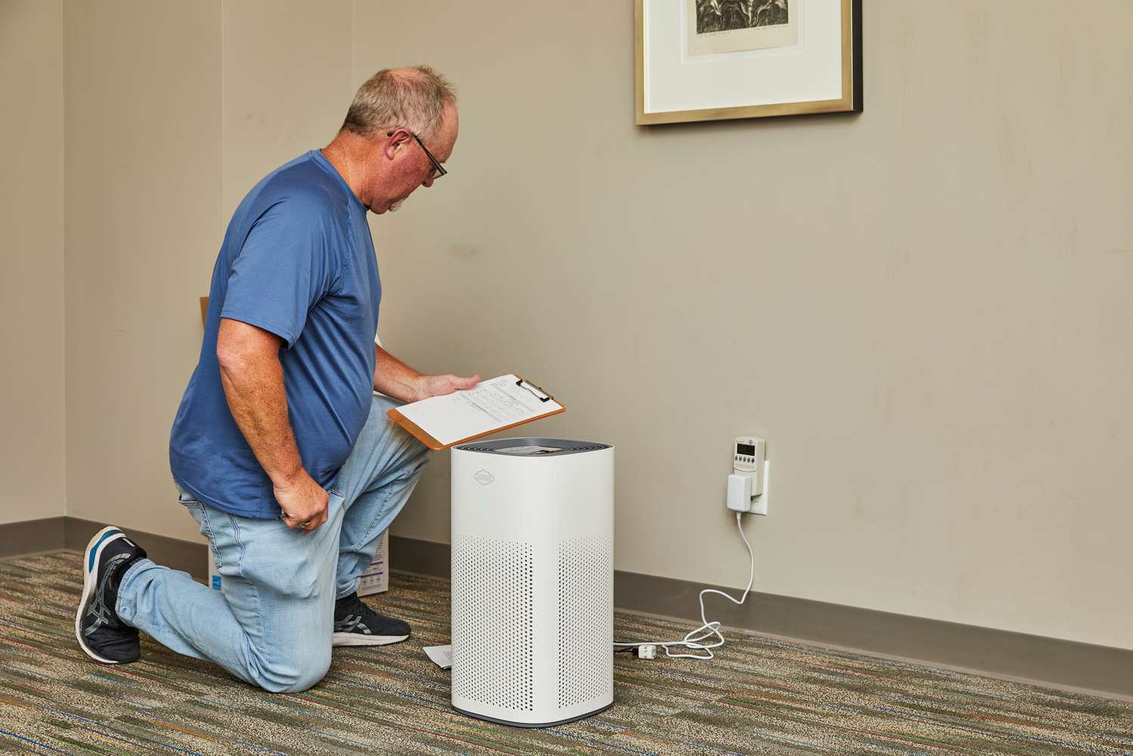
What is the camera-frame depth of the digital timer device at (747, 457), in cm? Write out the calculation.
Opposite edges: (749, 436), (749, 473)
True size across the view ~ 8.2 cm
Size in the image = 473 - 436 = 37 px
Focal length ~ 1150 px
Depth = focal length * true size / size in the image = 1150 * 8.2 / 37 = 254.9 cm
